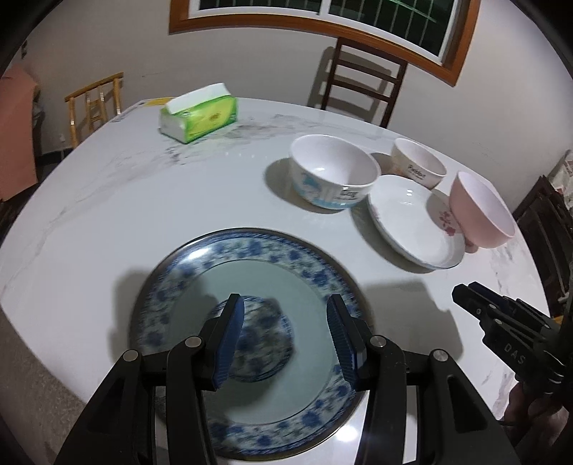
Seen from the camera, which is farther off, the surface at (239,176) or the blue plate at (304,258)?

That's the surface at (239,176).

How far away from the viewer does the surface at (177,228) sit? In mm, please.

229mm.

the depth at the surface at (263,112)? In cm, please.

Its depth is about 46cm.

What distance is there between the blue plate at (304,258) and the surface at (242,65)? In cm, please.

Around 110cm, point to point.

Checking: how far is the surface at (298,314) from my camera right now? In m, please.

Roughly 0.19m from the viewpoint.

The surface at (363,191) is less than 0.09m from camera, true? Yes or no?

no

